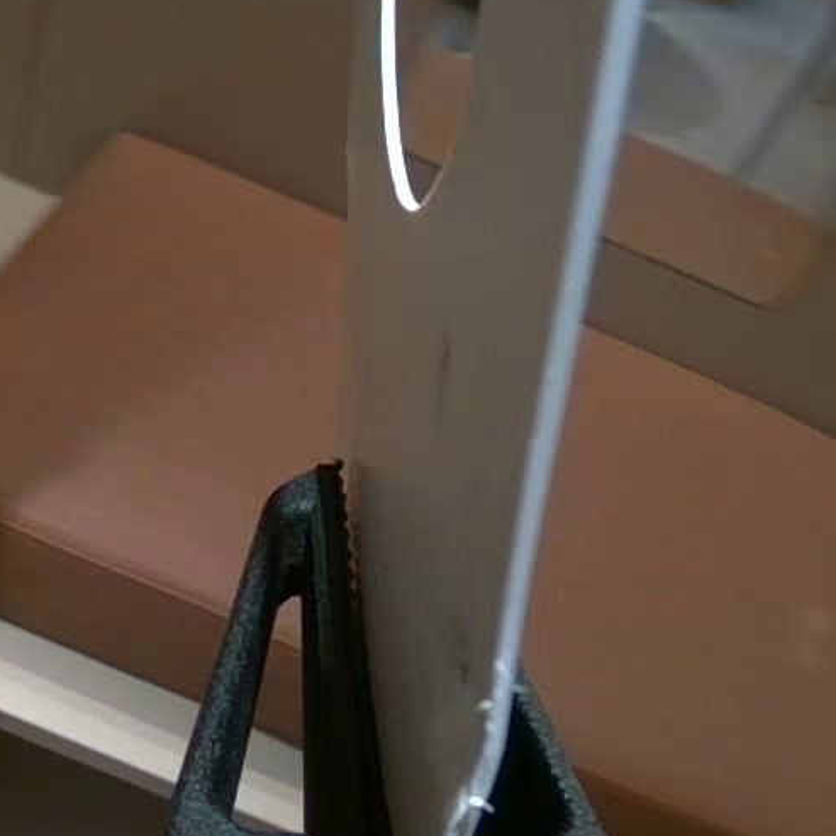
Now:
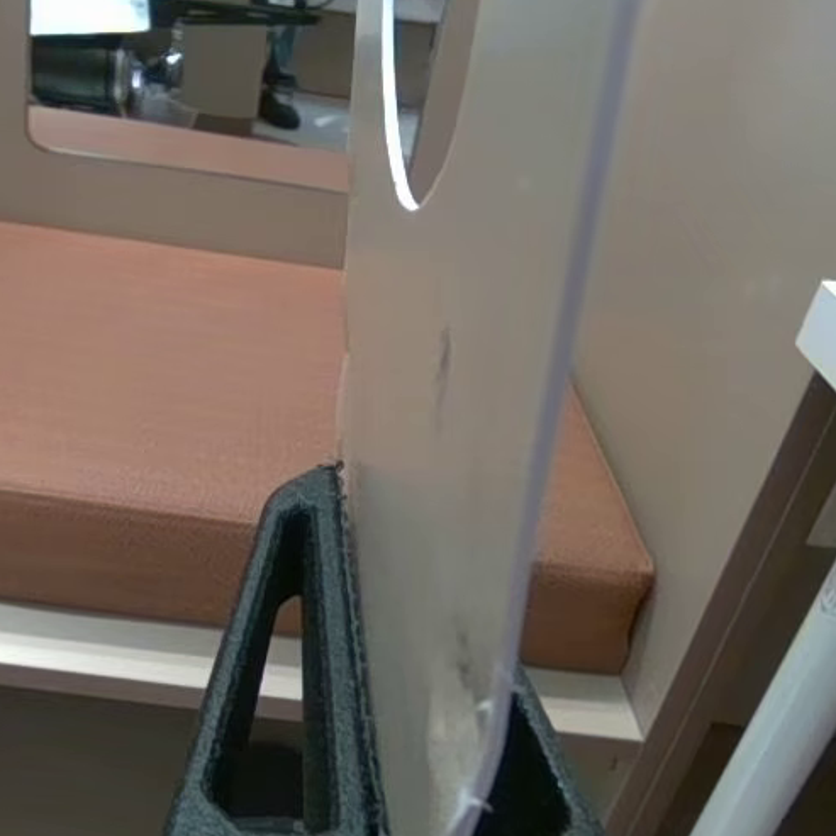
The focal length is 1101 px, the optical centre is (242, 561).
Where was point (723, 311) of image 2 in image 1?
out of view
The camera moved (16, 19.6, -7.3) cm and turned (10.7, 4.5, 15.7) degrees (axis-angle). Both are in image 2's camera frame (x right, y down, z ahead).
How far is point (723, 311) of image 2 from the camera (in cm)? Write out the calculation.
Match in image 1: out of view, so can't triangulate
Depth ≈ 64.6 cm
